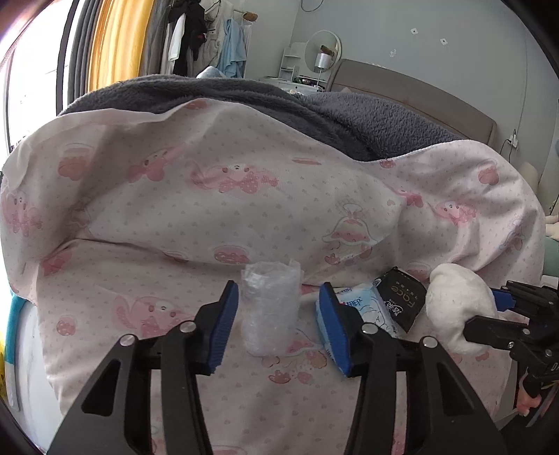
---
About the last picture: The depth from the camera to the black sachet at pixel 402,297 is 174 millimetres.
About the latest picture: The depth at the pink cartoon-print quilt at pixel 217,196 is 169 millimetres.
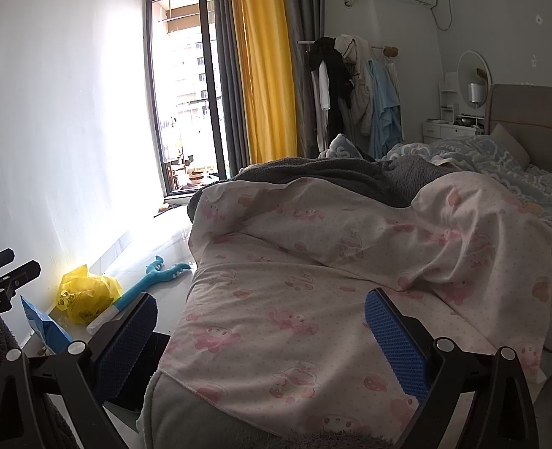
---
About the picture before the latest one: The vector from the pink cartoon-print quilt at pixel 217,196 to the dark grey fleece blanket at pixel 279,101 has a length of 180 millimetres.
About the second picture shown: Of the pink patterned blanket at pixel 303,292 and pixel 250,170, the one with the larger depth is pixel 250,170.
